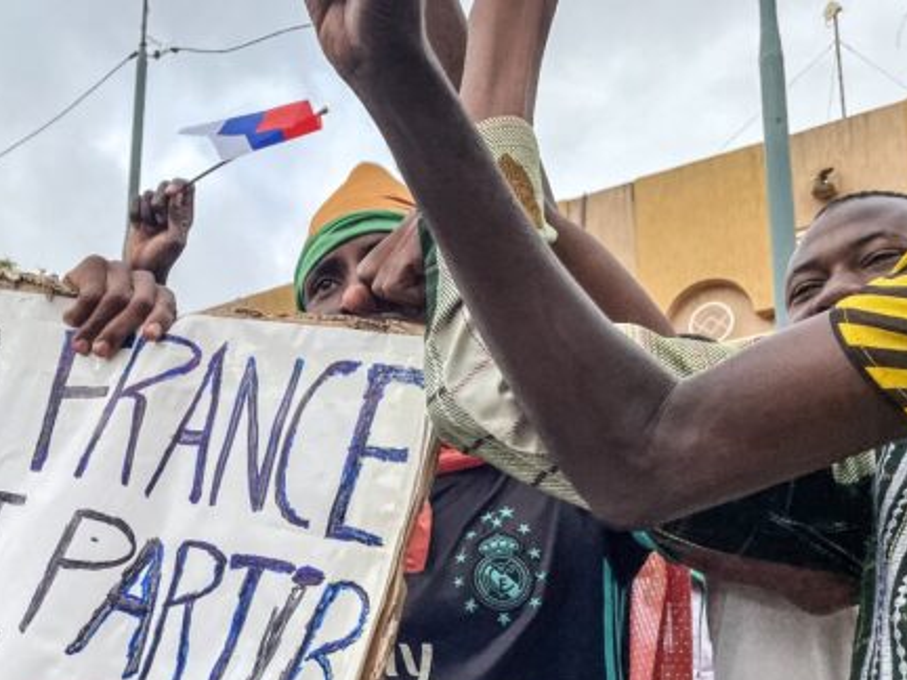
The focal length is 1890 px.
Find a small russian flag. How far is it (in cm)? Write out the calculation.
Position in the image: (259, 129)
Edge pixels: (185, 135), (324, 114)
Size in pixels = √((324 - 185)² + (135 - 114)²) = 141 px
Real size ≈ 19.0 cm
Depth = focal length × real size / size in pixels = 1890 × 19.0 / 141 = 254.7 cm
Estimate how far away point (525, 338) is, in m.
0.651
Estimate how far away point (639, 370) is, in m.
0.656
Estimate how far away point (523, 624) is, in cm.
90.9
